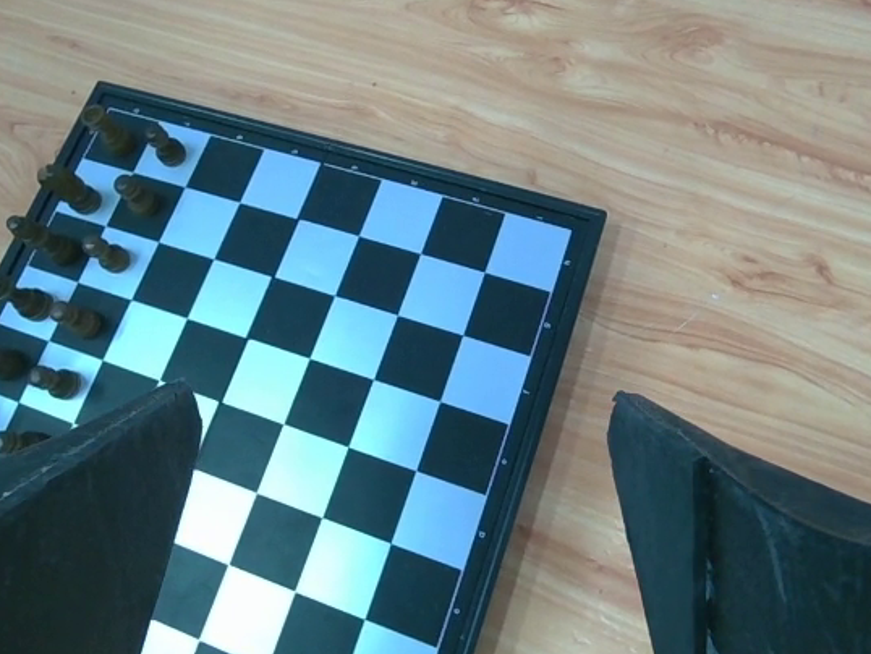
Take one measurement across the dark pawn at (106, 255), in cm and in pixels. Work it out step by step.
Physical size: about 2.8 cm
Endpoints: (81, 243), (128, 265)
Size in the image = sqrt((128 - 81)^2 + (265 - 243)^2) = 52 px
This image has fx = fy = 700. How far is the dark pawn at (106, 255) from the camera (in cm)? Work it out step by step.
Depth = focal length * physical size / size in the image = 700 * 2.8 / 52 = 37.7 cm
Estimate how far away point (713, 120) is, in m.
0.40
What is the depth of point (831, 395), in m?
0.34
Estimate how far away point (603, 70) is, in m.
0.41
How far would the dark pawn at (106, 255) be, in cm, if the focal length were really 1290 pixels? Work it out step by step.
Depth = focal length * physical size / size in the image = 1290 * 2.8 / 52 = 69.5 cm
